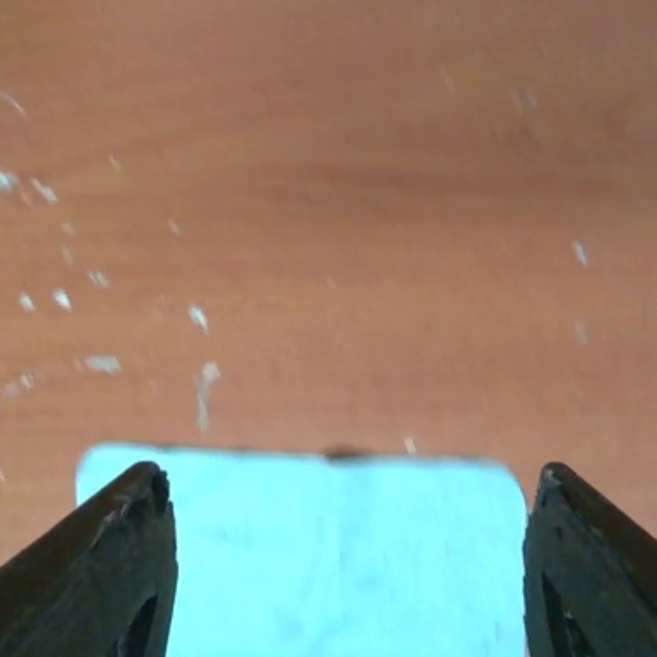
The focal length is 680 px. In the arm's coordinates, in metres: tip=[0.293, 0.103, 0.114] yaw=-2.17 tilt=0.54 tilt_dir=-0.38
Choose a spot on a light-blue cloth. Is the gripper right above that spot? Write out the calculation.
Light-blue cloth: pixel (326, 567)
Spot straight below the gripper: (398, 380)
Offset right in the picture: about -0.021 m
Offset up in the picture: about -0.056 m
Picture right, in the arm's axes = (cos(yaw), sin(yaw)) = (cos(-2.17), sin(-2.17)) = (-0.564, -0.826)
Picture up, in the arm's axes = (-sin(yaw), cos(yaw)) = (0.826, -0.564)
Move = offset right * picture right + offset up * picture up = -0.021 * (-0.564, -0.826) + (-0.056) * (0.826, -0.564) = (-0.034, 0.049) m
New position = tip + move = (0.293, 0.103) + (-0.034, 0.049) = (0.259, 0.152) m
Distance to move = sqrt((-0.034)^2 + 0.049^2) = 0.060 m
Lined up (within 0.02 m)? 0.060 >= 0.02, so no
